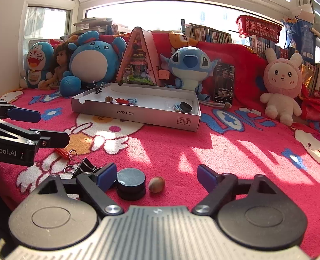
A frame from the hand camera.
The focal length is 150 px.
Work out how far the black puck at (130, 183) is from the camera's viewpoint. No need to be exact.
6 in
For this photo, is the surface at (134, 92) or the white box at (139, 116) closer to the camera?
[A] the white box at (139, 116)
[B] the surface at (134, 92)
A
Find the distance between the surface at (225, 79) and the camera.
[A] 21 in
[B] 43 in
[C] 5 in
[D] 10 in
A
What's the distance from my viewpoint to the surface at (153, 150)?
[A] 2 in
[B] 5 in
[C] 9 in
C
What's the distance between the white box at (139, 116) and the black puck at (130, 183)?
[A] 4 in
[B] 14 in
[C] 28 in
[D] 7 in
D
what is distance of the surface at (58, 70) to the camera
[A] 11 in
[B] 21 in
B
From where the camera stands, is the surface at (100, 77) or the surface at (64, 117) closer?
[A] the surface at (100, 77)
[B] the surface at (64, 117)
B
